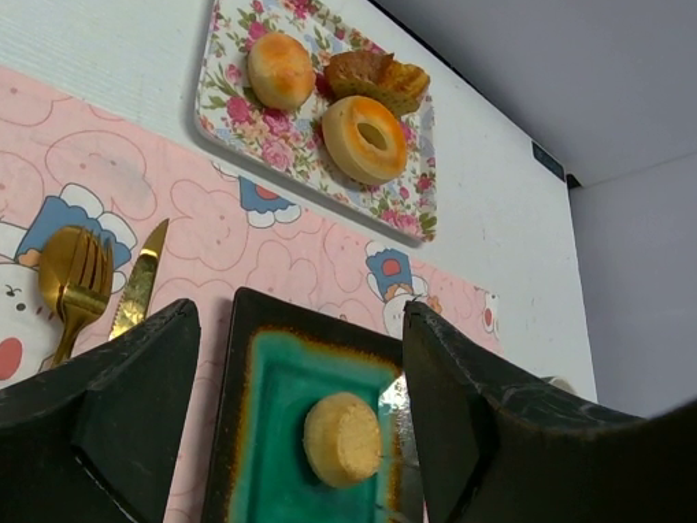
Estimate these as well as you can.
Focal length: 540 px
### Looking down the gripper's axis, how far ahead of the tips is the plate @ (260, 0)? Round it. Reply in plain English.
About 42 cm along the axis.

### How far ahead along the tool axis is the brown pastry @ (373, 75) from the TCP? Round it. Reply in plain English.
About 36 cm, forward only.

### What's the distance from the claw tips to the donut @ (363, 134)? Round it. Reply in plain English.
About 39 cm straight-line.

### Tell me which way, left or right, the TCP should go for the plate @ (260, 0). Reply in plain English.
Confirmed: left.

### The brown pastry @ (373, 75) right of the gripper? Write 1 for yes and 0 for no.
1

